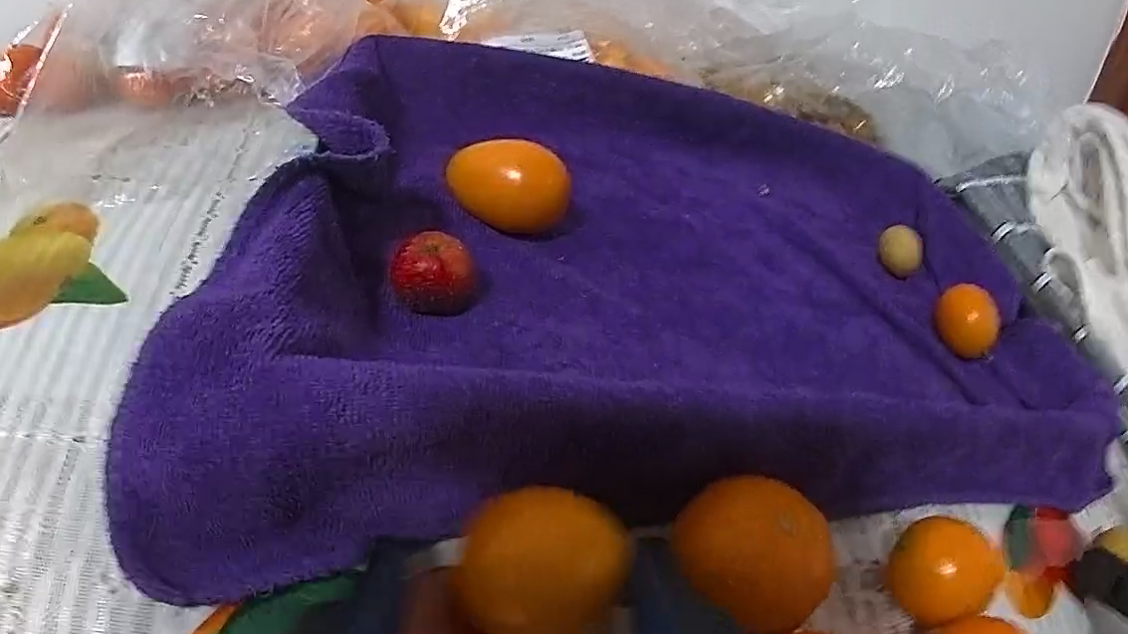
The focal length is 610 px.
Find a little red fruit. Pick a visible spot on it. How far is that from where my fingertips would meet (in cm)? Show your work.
Where the fingertips would meet: at (516, 556), depth ~ 13.1 cm
Little red fruit: at (434, 272), depth ~ 16.2 cm
Ahead = object depth - fingertip depth = 16.2 - 13.1 = 3.1 cm
Right of the fingertips ~ -2.2 cm
Down from the fingertips ~ -6.8 cm
Straight-line distance = sqrt(ahead**2 + right**2 + down**2) = sqrt(3.1**2 + (-2.2)**2 + (-6.8)**2) = 7.8 cm
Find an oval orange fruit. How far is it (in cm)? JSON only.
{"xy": [509, 185], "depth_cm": 18.8}
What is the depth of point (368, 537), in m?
0.122
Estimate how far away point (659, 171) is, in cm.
26.3
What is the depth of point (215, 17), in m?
0.219
